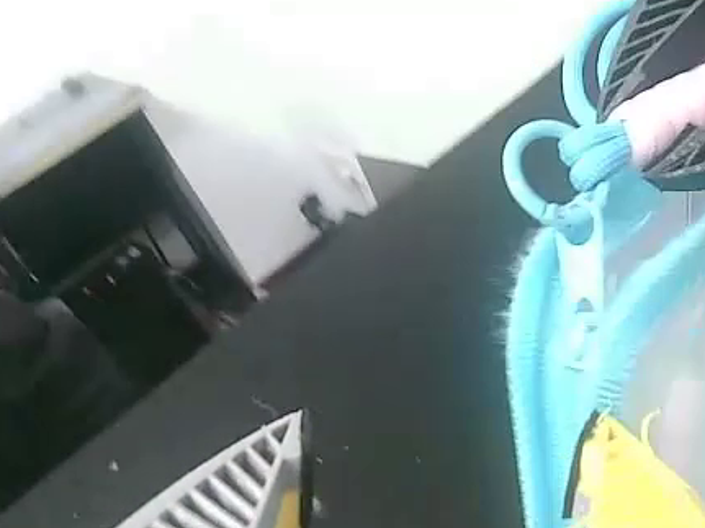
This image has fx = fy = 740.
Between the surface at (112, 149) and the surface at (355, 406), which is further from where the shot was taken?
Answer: Looks like the surface at (112, 149).
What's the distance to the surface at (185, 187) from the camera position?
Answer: Estimated at 2.12 m.
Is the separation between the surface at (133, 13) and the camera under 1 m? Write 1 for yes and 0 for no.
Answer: 0
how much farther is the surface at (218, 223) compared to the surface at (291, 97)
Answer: Looks like 0.38 m.
